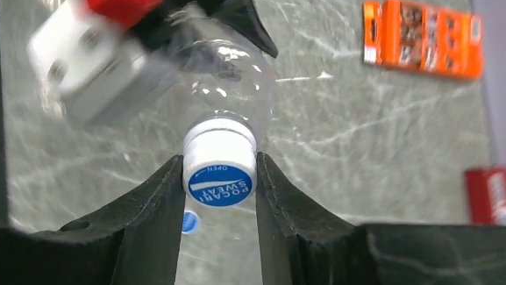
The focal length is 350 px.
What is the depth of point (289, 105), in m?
0.483
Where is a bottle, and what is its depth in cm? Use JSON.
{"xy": [222, 94], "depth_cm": 15.6}
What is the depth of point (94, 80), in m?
0.124
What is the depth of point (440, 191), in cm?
53.2
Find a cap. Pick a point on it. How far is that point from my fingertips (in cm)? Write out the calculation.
Where the fingertips would meet: pixel (219, 161), depth: about 14.9 cm
Cap: pixel (220, 145), depth: about 13.1 cm
Ahead = object depth - fingertip depth = 13.1 - 14.9 = -1.8 cm
Right of the fingertips: about 0.1 cm
Down from the fingertips: about -0.9 cm
Straight-line distance = sqrt(ahead^2 + right^2 + down^2) = sqrt((-1.8)^2 + 0.1^2 + (-0.9)^2) = 2.0 cm
